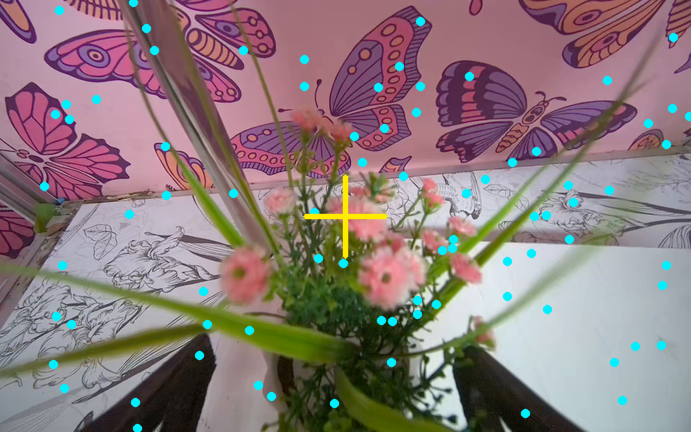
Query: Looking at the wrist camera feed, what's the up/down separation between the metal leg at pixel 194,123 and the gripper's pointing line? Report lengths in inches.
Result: Up by 2.7 inches.
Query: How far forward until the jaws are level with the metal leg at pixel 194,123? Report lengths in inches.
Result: 3.0 inches.
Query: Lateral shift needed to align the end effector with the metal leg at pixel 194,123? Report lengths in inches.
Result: Left by 3.0 inches.
